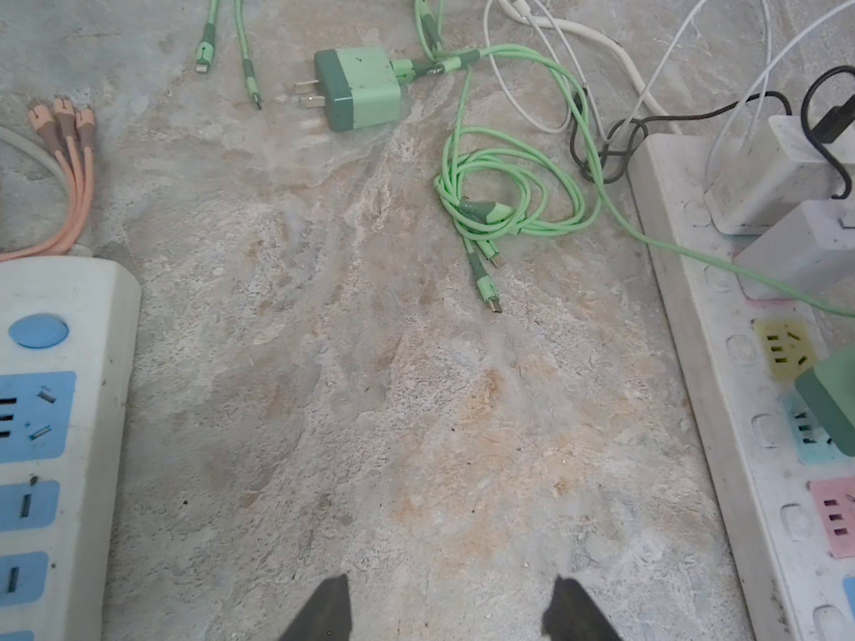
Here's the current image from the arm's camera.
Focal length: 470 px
<question>Suppose a light puff of air blows the loose green charger at (361, 87) slightly toward the camera's left. Do the loose green charger at (361, 87) and the pale blue socket at (798, 429) end up closer together or further apart?
[A] further apart
[B] closer together</question>
<answer>A</answer>
<question>With pixel columns counted from the left edge, is the centre column minus the pale blue socket at (798, 429)'s column positive or negative?
[A] negative
[B] positive</question>
<answer>A</answer>
